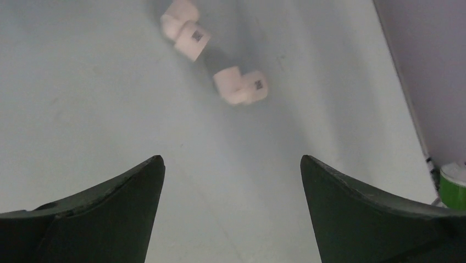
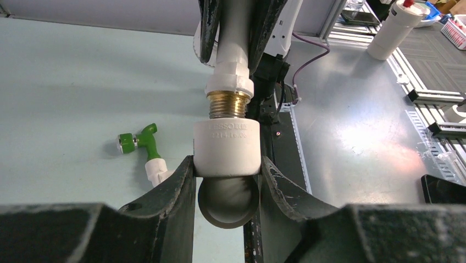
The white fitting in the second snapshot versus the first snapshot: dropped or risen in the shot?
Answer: dropped
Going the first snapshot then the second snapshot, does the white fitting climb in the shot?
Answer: no
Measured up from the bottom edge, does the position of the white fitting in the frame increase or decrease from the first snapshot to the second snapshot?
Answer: decrease
